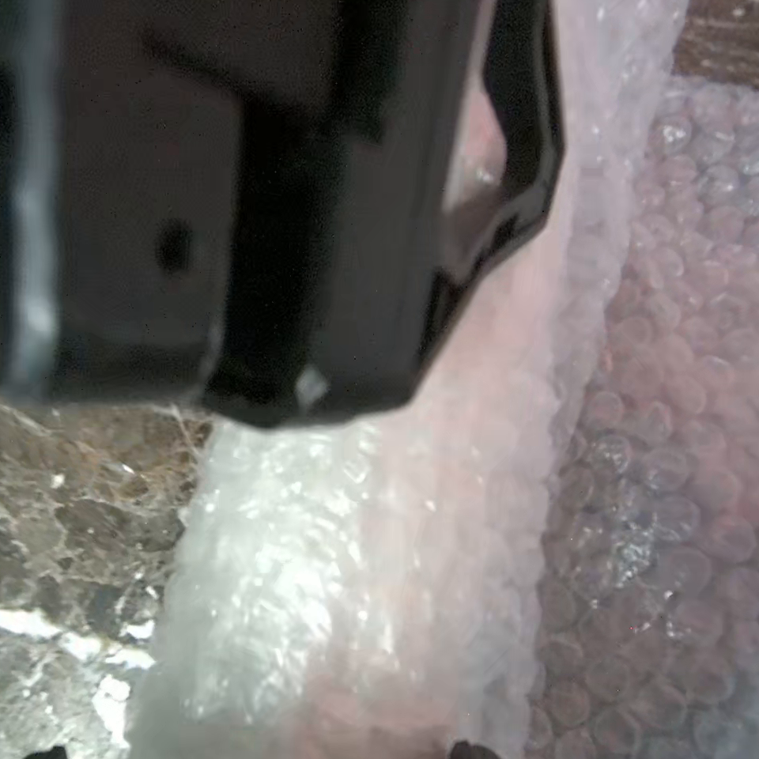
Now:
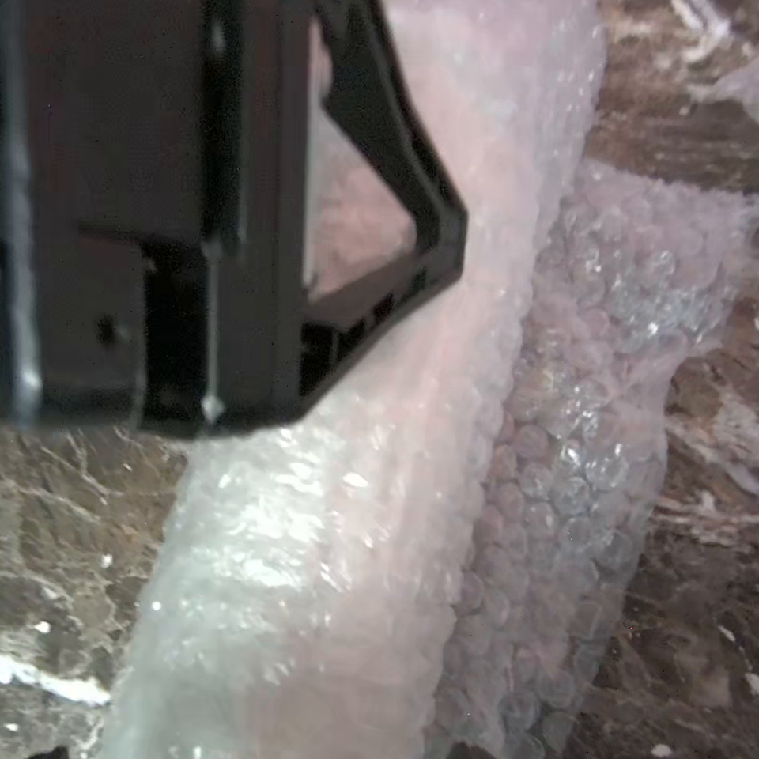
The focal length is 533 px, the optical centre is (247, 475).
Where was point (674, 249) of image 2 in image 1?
[710, 171]
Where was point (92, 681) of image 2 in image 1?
[38, 613]
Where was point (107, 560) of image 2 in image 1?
[58, 480]
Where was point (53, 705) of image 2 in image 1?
out of view
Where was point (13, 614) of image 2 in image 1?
out of view
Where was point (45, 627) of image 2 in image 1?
out of view
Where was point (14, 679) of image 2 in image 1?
out of view
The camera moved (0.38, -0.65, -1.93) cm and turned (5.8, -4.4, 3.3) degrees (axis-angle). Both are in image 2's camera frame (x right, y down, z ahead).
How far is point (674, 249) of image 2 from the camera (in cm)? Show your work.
In image 1: (710, 171)
Lens distortion: small, but non-square pixels can throw off triangulation
Estimated depth ≈ 16.6 cm
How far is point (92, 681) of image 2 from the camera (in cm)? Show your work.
In image 1: (38, 613)
Lens distortion: small, but non-square pixels can throw off triangulation
Estimated depth ≈ 17.4 cm
